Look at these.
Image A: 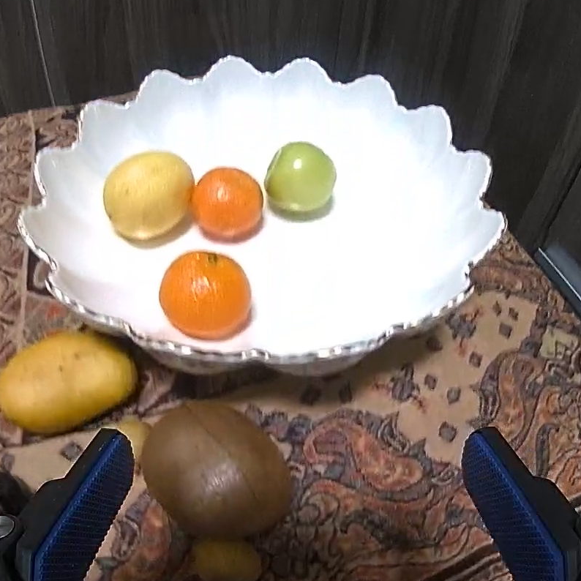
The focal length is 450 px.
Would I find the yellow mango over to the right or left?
left

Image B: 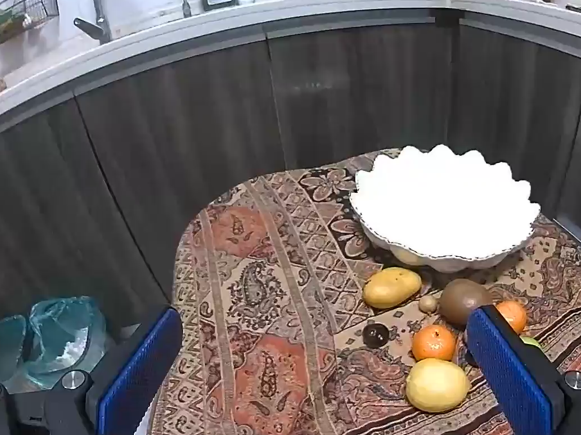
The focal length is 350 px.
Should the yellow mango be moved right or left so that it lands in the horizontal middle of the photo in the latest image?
left

